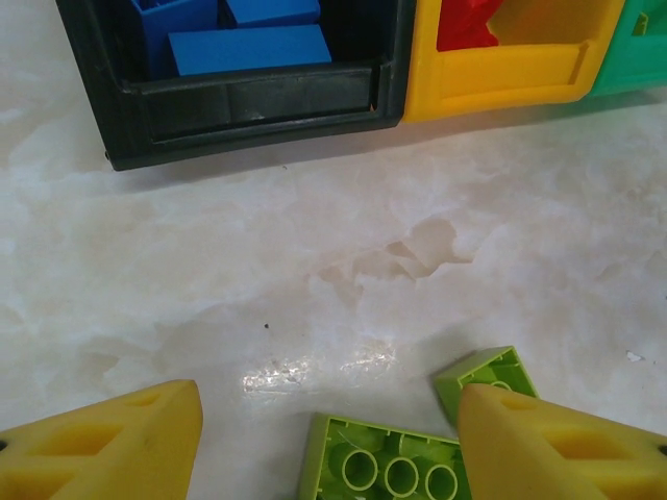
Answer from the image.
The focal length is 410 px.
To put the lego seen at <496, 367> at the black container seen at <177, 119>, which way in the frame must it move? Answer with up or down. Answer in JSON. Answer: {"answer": "up"}
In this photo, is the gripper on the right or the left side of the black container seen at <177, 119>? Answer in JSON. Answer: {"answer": "right"}
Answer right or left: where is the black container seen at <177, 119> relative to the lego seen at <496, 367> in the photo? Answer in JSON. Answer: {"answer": "left"}
